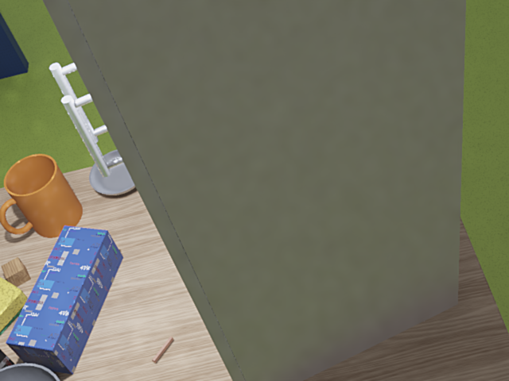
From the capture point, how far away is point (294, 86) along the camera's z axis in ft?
1.939

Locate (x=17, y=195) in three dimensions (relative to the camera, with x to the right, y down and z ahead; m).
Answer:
(-0.356, 0.008, 1.103)

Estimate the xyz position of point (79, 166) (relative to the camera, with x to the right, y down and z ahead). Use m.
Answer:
(-0.522, -0.072, 2.179)

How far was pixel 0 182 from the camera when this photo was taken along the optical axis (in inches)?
86.71

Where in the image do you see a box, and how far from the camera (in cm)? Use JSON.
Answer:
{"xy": [66, 299], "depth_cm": 100.5}

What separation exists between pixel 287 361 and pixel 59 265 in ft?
1.212

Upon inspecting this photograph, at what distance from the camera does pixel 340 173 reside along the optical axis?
2.256 ft

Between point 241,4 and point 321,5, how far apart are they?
66 mm

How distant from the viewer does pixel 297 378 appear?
92.9 centimetres

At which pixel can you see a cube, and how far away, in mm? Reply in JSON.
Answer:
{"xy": [16, 272], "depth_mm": 1112}

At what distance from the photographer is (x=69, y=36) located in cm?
49.1

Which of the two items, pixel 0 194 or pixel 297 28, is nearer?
pixel 297 28

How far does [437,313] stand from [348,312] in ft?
0.516

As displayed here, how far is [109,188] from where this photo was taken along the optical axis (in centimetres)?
122.1

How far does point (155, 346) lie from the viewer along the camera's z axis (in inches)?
39.97

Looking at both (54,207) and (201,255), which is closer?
(201,255)

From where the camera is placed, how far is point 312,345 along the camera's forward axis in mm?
888

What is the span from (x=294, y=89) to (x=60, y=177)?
2.089 ft

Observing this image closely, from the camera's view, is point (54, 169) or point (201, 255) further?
point (54, 169)
